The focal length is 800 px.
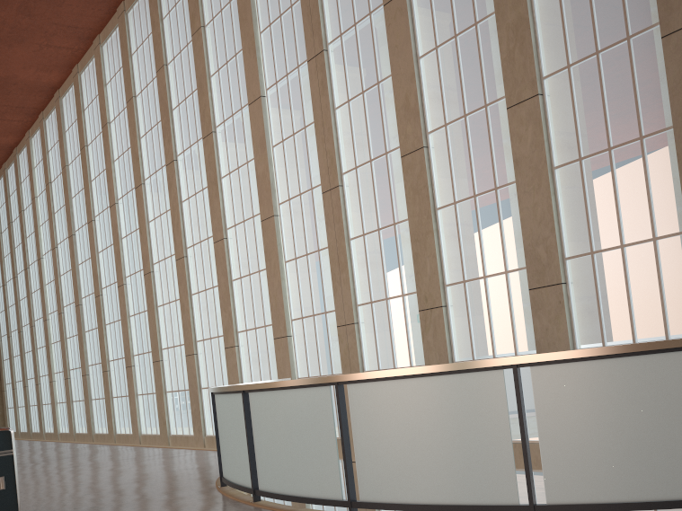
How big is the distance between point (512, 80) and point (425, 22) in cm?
321

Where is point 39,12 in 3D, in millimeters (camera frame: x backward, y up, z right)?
(-32720, 9665, -12066)

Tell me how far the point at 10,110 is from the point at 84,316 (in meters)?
12.2

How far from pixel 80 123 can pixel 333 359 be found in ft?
74.1

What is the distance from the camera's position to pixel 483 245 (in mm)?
16352

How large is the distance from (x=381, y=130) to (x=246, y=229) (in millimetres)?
7172

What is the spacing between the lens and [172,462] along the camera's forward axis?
19.4m

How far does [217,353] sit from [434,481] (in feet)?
61.3

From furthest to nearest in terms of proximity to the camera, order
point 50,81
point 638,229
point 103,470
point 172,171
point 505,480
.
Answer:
point 50,81 > point 172,171 > point 103,470 > point 638,229 > point 505,480

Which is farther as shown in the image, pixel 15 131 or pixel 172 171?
pixel 15 131

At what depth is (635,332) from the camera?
13.4 metres

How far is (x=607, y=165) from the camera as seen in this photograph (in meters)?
13.9

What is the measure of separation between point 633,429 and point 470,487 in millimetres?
1817

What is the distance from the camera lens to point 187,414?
94.6 ft

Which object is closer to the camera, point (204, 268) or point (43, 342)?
point (204, 268)

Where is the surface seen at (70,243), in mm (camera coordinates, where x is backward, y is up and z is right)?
(-39940, 573, -13574)

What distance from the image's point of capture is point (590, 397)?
7966 millimetres

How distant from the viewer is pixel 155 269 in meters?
31.0

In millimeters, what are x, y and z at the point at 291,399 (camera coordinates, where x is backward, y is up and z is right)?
(-10493, -1920, -661)

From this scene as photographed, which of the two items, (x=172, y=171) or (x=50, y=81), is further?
(x=50, y=81)

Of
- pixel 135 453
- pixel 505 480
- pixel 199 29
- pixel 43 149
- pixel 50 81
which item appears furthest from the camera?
pixel 43 149

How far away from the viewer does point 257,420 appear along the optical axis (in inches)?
446

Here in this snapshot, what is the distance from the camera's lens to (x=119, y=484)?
15.8 meters
